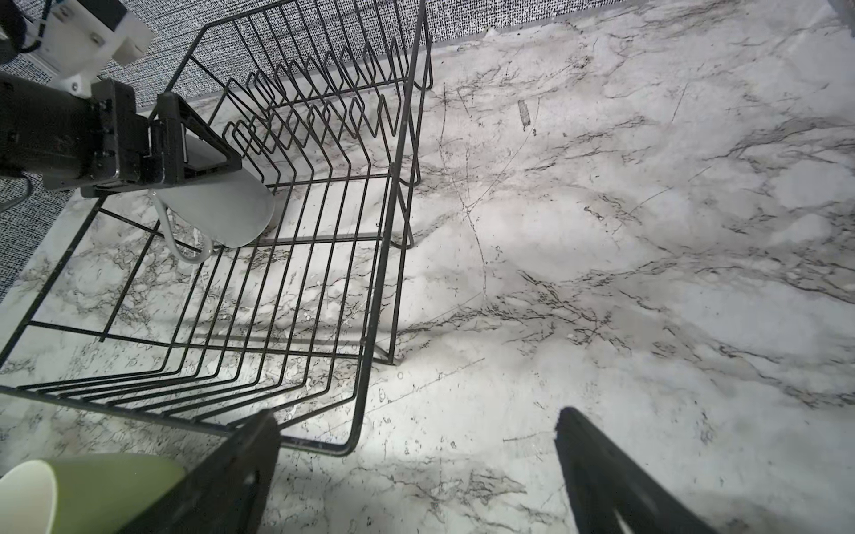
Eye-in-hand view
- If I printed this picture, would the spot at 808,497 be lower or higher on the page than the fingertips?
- The spot at 808,497 is lower in the picture.
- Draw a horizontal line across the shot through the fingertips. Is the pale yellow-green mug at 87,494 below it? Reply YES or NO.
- YES.
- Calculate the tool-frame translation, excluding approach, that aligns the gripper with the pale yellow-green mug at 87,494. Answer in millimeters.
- It's 234 millimeters to the left and 146 millimeters down in the gripper's frame.
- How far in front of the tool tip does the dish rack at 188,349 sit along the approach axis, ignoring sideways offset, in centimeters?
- The dish rack at 188,349: 20.4 centimeters.
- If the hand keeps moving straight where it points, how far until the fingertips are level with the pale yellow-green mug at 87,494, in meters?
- Estimated 0.055 meters.
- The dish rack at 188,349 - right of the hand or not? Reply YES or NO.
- NO
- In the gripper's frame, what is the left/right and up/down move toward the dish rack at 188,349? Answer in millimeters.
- To line the gripper up with the dish rack at 188,349 in its own frame, it should move 269 millimeters to the left and 157 millimeters down.
